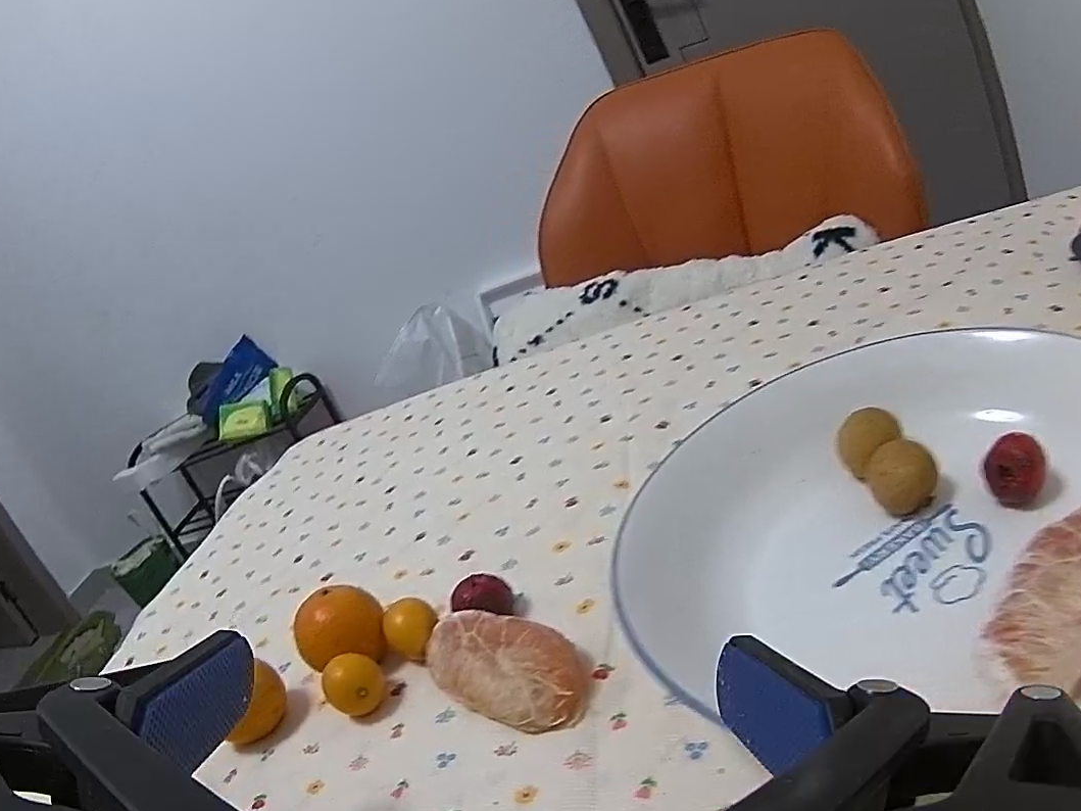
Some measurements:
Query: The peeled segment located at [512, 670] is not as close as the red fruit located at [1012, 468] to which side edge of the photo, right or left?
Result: Right
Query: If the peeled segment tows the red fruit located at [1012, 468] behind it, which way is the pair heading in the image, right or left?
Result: Left
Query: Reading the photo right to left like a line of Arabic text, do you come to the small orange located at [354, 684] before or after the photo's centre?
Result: After
